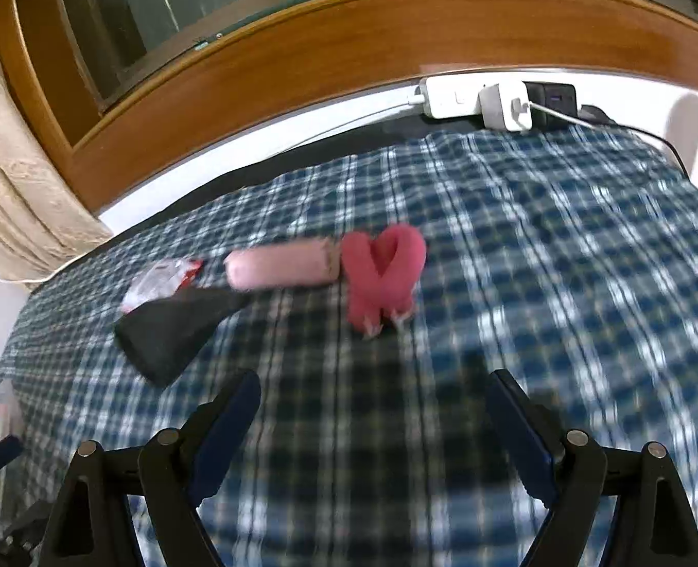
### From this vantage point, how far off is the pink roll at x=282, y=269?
18.3 cm

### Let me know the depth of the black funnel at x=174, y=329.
15.7 cm

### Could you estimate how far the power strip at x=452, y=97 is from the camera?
25.6 cm

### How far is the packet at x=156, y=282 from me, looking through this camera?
21.1 cm

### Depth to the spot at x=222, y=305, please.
19.0 cm

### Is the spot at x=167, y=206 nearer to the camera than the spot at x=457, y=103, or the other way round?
The spot at x=457, y=103

